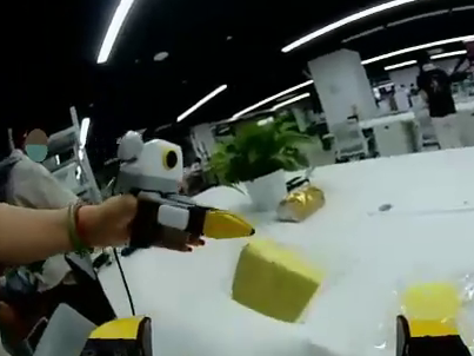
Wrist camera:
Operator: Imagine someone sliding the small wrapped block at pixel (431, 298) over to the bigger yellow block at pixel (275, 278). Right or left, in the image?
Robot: left
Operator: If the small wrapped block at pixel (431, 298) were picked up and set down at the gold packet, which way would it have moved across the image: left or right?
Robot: left
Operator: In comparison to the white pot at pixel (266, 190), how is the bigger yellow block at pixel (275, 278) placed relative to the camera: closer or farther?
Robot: closer
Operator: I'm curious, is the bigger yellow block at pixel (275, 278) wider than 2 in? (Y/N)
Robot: Y
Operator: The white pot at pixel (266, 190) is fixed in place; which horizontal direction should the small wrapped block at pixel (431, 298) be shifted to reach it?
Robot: left
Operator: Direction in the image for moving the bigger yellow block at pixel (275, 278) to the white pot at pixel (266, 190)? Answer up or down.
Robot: up
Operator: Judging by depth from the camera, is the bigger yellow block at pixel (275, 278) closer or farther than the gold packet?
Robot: closer
